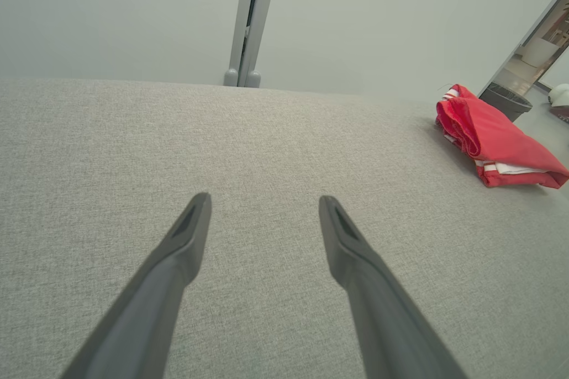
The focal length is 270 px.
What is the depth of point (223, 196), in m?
0.252
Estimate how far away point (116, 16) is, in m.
0.594
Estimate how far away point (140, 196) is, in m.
0.231
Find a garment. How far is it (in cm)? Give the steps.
Location: (497, 140)
Edges: (437, 103), (538, 185)
Size in pixels = √((538 - 437)² + (185 - 103)²) = 130 px
Physical size ≈ 20.0 cm
Distance from the camera = focal length × physical size / size in pixels = 270 × 20.0 / 130 = 41.5 cm
